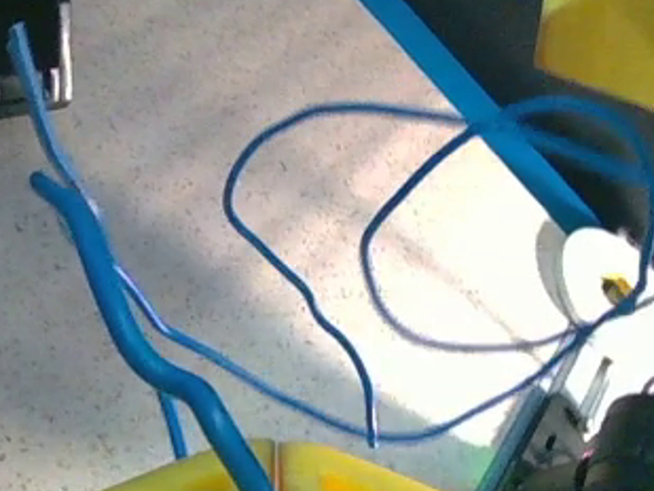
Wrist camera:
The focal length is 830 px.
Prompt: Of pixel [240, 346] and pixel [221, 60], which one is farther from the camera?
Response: Pixel [221, 60]

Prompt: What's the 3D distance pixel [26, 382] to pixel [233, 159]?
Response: 21.6 centimetres

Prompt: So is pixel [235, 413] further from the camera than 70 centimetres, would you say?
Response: No

